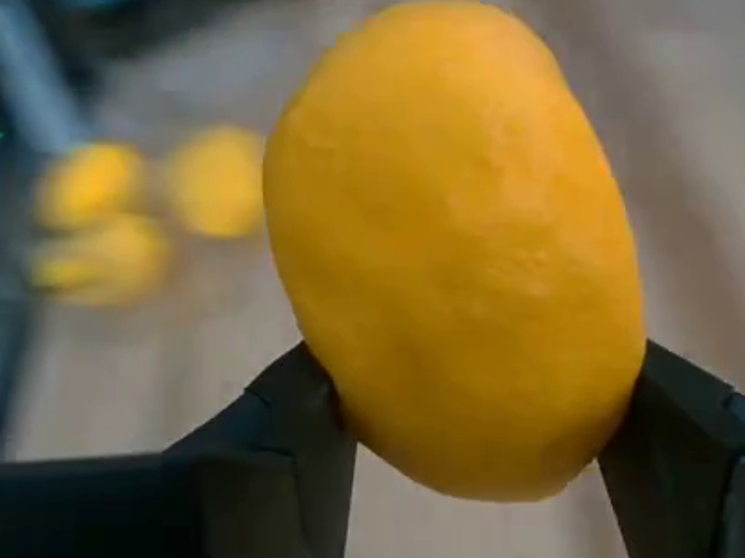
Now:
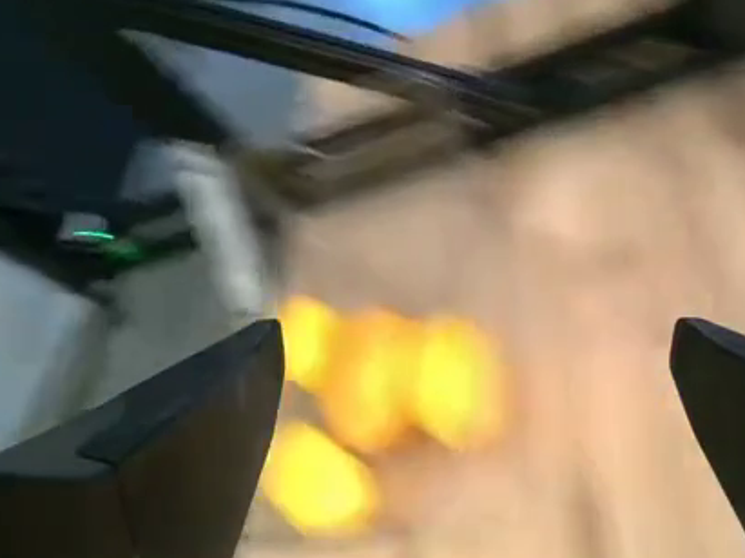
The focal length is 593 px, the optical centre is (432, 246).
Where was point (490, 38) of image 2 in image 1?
out of view
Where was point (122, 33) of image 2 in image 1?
out of view
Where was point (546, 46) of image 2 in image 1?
out of view
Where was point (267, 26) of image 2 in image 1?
out of view
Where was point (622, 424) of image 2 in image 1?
hidden
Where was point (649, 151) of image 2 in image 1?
out of view
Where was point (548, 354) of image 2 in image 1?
hidden
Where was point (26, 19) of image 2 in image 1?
out of view
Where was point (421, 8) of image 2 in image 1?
out of view
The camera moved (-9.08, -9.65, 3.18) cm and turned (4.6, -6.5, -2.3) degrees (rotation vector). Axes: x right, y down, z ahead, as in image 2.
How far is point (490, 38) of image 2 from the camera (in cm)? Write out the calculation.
Same point in image 1: out of view, so can't triangulate
Depth by eye: about 52.5 cm
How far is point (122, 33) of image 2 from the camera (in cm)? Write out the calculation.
Same point in image 1: out of view, so can't triangulate
Depth by eye: about 36.1 cm
